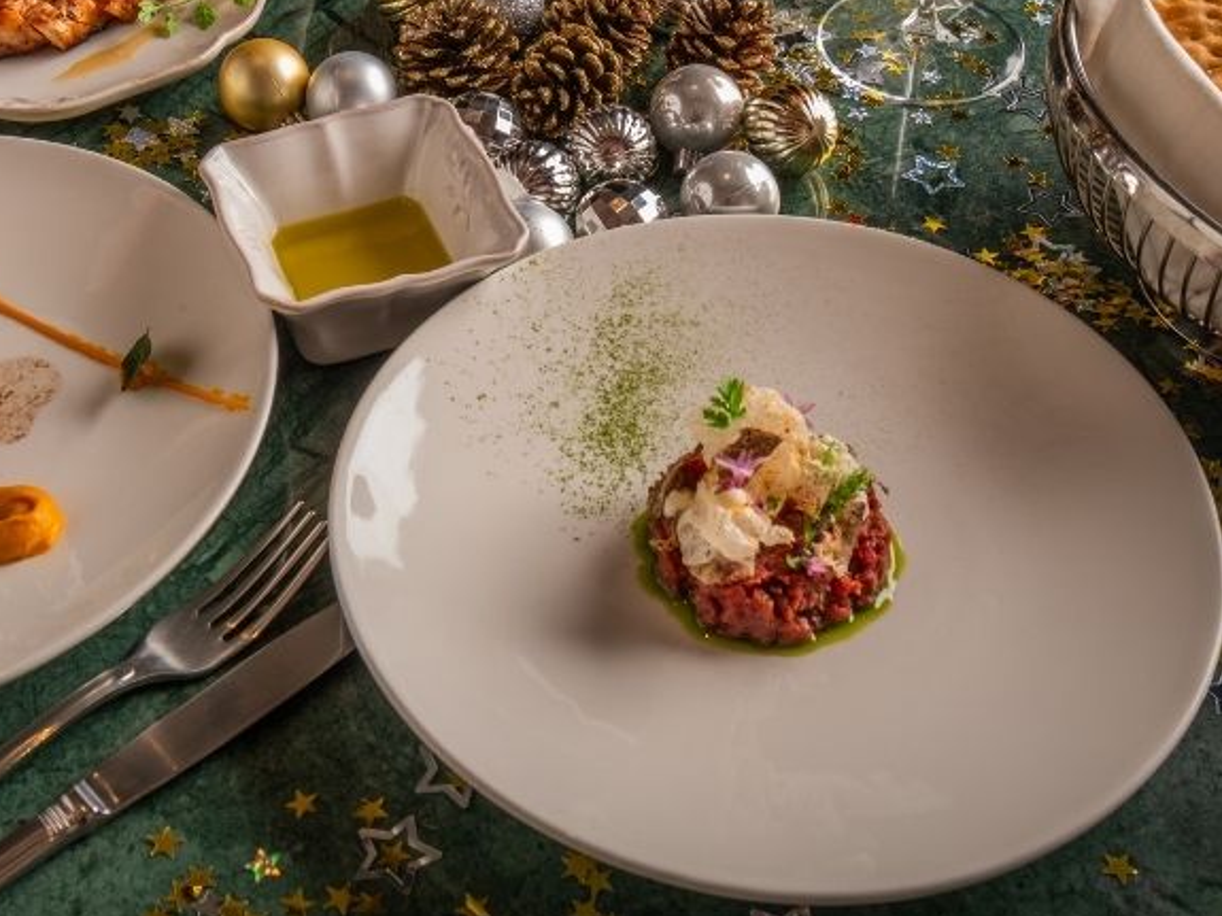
The distance between the camera and the white dinner plate near x=846, y=721 comes out to 28.6 inches.
The point at x=732, y=668 has a depth from the camera of 29.3 inches.
Relative to the camera, the point at x=598, y=20 sits at a depth of 37.5 inches.
From the viewpoint of this photo, the point at x=855, y=22 is 39.0 inches away.
